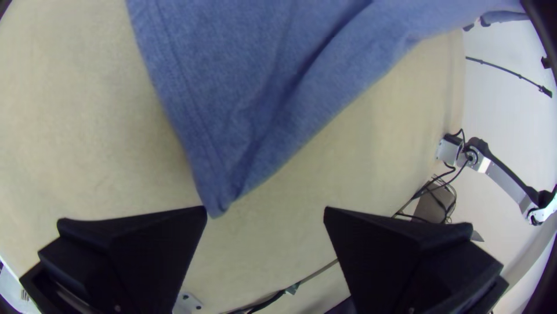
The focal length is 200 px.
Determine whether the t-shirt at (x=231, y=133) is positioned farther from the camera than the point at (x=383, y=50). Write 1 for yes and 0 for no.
0
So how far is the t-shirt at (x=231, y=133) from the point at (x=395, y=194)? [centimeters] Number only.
33.1
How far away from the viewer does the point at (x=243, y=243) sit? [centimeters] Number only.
20.1
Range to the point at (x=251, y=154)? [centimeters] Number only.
16.1
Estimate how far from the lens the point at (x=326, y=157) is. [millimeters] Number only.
200
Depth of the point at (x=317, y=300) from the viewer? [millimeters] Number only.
383
